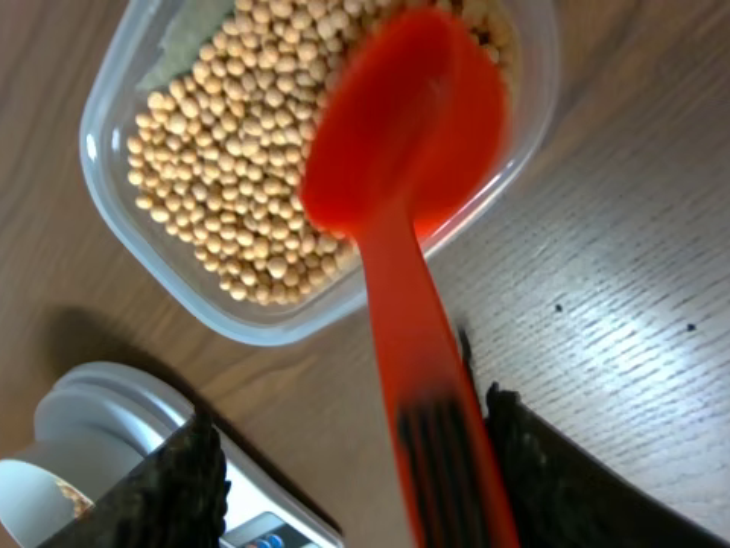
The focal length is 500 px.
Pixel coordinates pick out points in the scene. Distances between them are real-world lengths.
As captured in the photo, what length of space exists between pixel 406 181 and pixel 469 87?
0.032 metres

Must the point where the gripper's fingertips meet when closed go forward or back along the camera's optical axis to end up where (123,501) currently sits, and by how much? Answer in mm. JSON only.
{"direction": "back", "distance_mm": 29}

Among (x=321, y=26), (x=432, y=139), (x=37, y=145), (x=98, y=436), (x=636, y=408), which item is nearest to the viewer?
(x=432, y=139)

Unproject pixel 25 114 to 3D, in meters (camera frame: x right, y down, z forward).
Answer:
(-0.196, -0.092, 0.271)

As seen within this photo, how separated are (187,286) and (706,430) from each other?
0.769 feet

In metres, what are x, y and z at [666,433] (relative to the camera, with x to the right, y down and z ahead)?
(0.139, 0.073, 0.235)

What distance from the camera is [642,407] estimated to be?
233mm

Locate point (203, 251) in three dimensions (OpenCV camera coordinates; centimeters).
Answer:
(-6.5, -0.9, 19.5)

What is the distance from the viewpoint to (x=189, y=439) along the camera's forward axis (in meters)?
0.084

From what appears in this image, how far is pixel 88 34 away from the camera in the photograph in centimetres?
23.7

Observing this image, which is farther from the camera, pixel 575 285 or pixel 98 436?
pixel 98 436

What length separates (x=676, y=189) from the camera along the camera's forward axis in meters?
0.191

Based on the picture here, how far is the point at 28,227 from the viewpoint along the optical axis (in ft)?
1.017

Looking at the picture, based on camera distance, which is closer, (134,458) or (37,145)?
(37,145)

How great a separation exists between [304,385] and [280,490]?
0.289 ft

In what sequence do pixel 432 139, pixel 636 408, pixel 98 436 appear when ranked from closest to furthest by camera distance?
pixel 432 139, pixel 636 408, pixel 98 436

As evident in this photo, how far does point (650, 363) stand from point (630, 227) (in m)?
0.064

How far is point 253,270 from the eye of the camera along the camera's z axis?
0.639 ft

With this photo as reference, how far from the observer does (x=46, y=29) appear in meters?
0.243

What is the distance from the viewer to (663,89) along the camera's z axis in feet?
0.587

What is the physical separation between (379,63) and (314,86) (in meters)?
0.030

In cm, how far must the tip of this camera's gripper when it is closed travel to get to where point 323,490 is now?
25.9

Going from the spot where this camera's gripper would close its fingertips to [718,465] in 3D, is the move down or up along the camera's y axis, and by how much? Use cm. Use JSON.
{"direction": "down", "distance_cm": 5.3}

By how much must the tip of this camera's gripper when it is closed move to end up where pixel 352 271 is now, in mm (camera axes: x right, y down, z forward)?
(1, -35, 75)

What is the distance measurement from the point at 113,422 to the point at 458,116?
0.283m

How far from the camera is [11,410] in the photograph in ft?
1.359

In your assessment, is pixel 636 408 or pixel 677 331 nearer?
pixel 677 331
